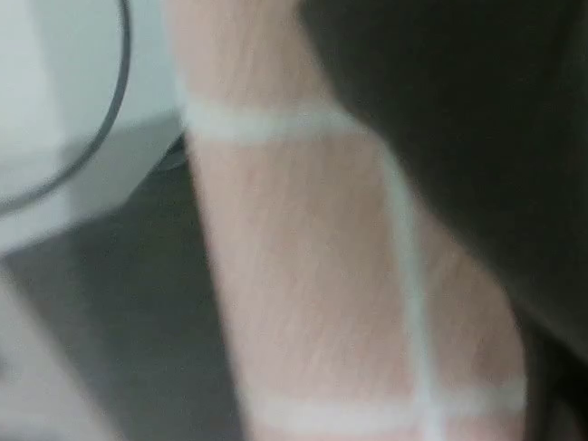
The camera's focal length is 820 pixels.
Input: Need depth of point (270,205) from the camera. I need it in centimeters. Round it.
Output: I'd estimate 11 centimeters.
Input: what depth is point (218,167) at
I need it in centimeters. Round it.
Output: Somewhere near 11 centimeters.
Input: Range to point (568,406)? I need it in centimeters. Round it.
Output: 10 centimeters or so.
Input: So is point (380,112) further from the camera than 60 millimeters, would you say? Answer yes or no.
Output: Yes
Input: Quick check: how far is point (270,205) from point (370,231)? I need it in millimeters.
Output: They're about 13 millimeters apart.
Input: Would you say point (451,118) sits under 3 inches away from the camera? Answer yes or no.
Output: No
